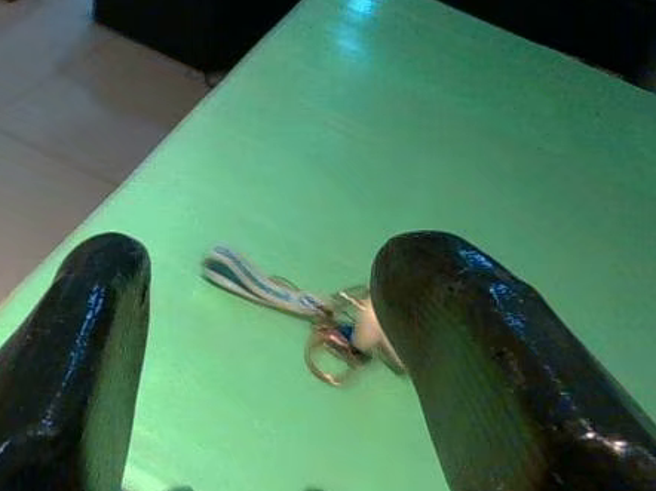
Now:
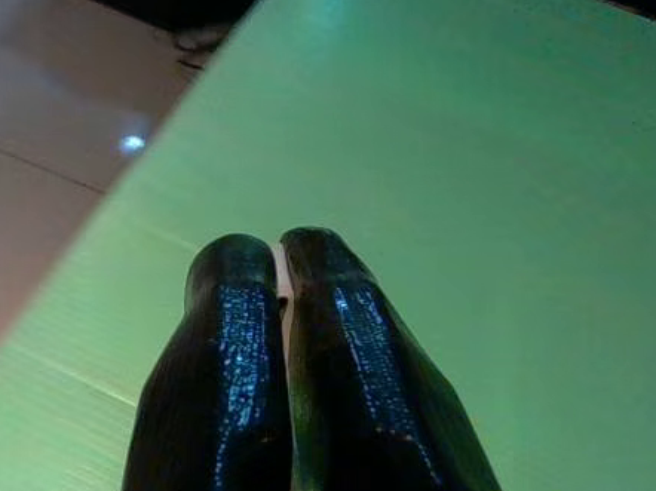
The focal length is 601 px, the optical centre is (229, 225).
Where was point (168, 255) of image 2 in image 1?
[224, 134]
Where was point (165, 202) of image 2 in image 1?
[222, 112]
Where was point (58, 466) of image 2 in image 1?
[173, 204]
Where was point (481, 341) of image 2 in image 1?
[395, 191]
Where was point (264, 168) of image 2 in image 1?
[278, 103]
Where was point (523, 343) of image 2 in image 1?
[419, 195]
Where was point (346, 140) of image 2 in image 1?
[328, 96]
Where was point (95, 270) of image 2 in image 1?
[186, 136]
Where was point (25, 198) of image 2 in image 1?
[75, 195]
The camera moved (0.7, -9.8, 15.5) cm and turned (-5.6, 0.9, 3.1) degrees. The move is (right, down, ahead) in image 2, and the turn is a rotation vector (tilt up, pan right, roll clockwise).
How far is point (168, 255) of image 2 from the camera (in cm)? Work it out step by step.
Same point in image 1: (224, 134)
Lens distortion: small
With the camera's turn undone = (224, 134) rotated by (5.6, -0.9, -3.1) degrees = (208, 73)
Disparity in y = 73 - 255 = -182 px
Pixels from centre = 73 - 225 = -152 px
Depth = (focal length * move down - pixels from centre * move ahead) / disparity = (601 * (-9.8) - (-152) * 15.5) / (-182) = (-5889.8 - (-2356)) / (-182) = -3533.8 / (-182) = 19.4 cm
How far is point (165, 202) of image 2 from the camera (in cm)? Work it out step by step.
Same point in image 1: (222, 112)
Lens distortion: small
With the camera's turn undone = (222, 112) rotated by (5.6, -0.9, -3.1) degrees = (204, 51)
Disparity in y = 51 - 202 = -151 px
Pixels from centre = 51 - 225 = -174 px
Depth = (focal length * move down - pixels from centre * move ahead) / disparity = (601 * (-9.8) - (-174) * 15.5) / (-151) = (-5889.8 - (-2697)) / (-151) = -3192.8 / (-151) = 21.1 cm
